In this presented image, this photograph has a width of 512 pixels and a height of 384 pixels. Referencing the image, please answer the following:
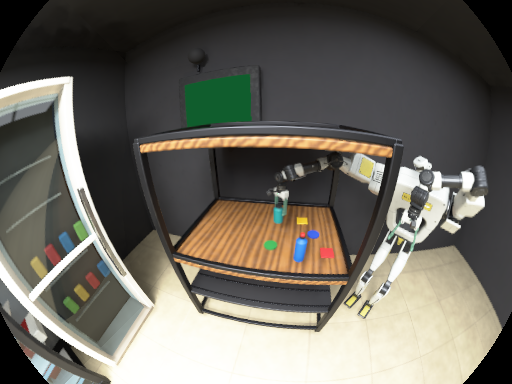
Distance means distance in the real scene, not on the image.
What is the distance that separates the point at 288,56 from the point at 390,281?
214.6cm

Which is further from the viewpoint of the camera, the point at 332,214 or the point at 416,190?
the point at 332,214

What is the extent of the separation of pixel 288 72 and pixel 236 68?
18.91 inches

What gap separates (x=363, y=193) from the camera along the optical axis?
5.311 feet

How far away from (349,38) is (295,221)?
185.3 cm

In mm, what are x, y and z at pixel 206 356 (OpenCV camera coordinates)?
(-426, 1415, 929)

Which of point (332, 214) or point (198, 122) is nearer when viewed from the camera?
point (332, 214)

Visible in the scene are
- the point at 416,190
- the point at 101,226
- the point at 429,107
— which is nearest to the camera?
the point at 416,190

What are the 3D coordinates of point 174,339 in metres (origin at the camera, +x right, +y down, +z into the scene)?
(-0.761, 1.377, 1.031)

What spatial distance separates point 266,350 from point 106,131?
301.2 cm

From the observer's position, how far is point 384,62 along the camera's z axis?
0.987m

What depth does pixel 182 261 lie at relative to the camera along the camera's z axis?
0.970 metres

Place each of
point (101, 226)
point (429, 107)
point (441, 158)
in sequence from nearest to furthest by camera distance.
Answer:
1. point (101, 226)
2. point (429, 107)
3. point (441, 158)

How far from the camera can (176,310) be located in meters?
1.338

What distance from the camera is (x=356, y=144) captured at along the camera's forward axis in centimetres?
49.7

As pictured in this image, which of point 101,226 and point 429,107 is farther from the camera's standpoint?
point 429,107

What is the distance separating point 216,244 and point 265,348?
41.57 inches

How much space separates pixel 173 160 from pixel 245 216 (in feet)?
3.996

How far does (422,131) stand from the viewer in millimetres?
1148

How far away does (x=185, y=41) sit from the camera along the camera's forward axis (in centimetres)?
126.4

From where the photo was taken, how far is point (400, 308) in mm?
1070

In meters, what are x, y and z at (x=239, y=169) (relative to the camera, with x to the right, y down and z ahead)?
(-0.177, -0.241, 1.807)

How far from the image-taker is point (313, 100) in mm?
1360
